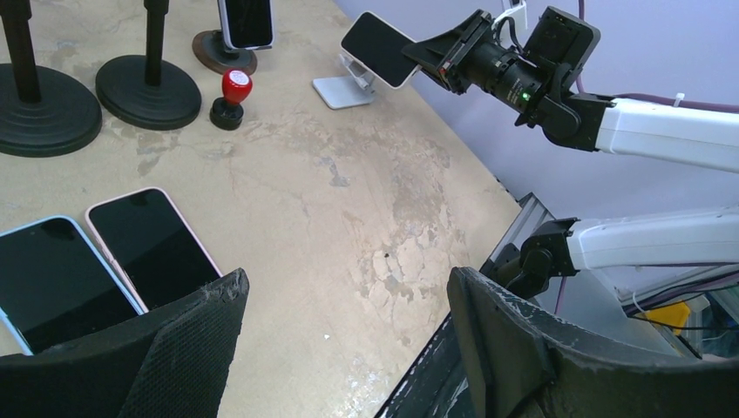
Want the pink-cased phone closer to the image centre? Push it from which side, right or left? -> Left
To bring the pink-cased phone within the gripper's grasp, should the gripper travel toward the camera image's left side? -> Yes
